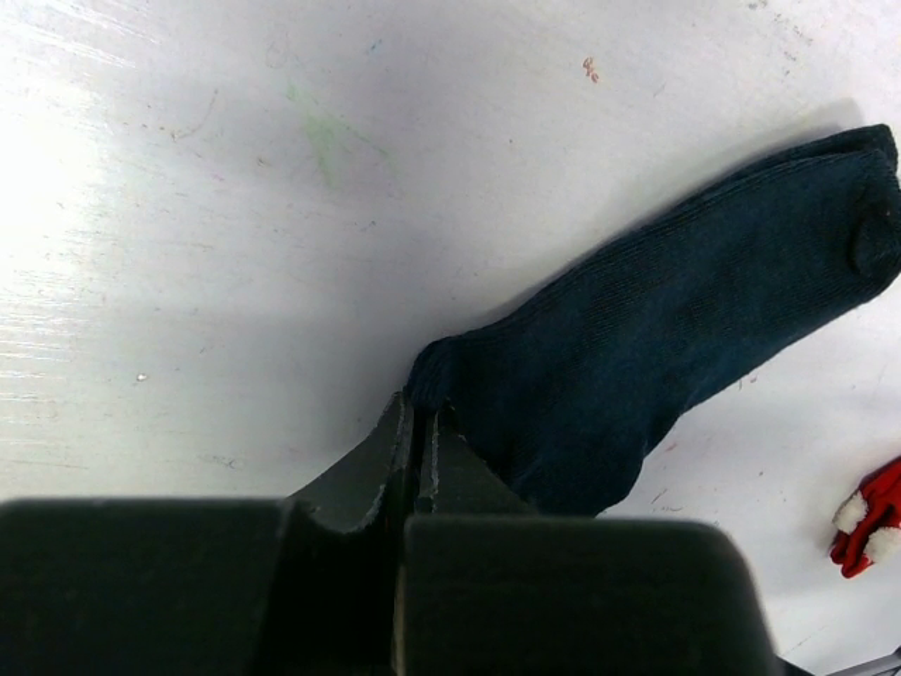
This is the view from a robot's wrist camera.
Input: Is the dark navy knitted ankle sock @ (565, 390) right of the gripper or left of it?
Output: right
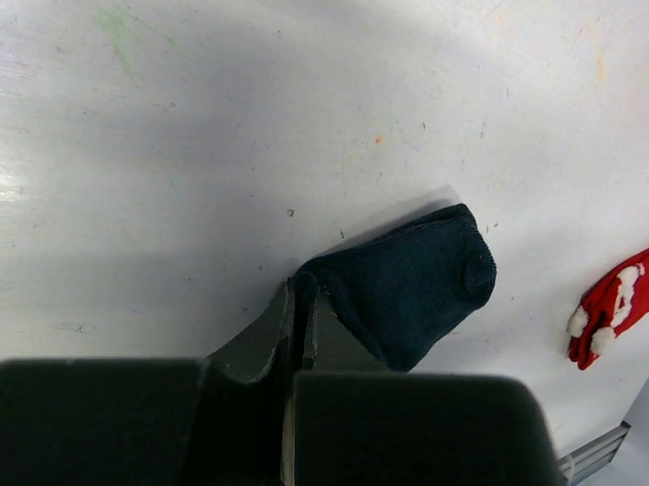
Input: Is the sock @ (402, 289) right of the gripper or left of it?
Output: right
